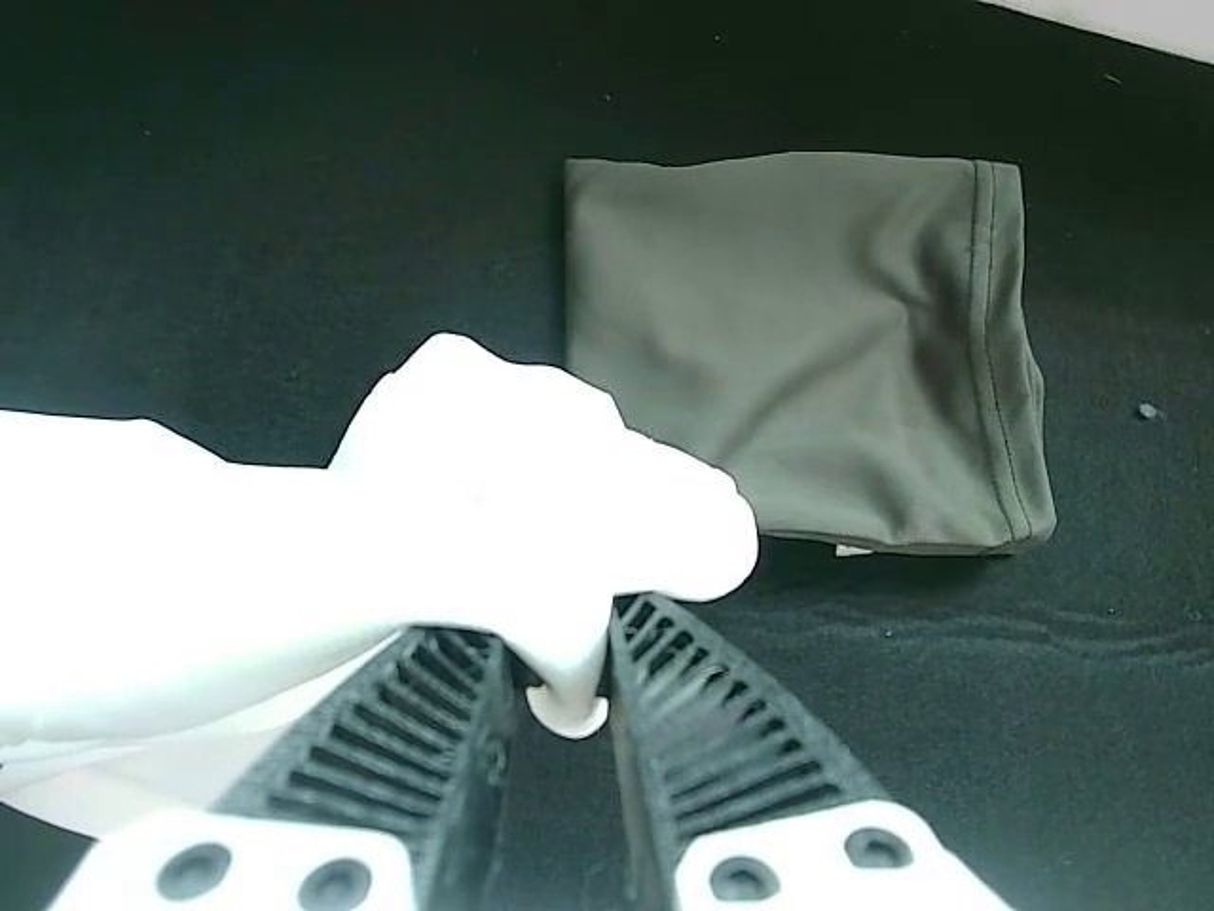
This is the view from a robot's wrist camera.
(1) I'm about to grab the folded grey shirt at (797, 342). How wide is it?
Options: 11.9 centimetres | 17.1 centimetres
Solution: 17.1 centimetres
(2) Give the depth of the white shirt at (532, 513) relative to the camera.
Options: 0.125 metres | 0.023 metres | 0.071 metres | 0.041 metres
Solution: 0.125 metres
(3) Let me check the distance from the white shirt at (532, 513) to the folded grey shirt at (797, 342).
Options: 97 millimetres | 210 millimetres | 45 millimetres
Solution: 210 millimetres
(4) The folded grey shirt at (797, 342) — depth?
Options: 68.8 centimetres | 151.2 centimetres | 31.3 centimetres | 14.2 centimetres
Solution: 31.3 centimetres
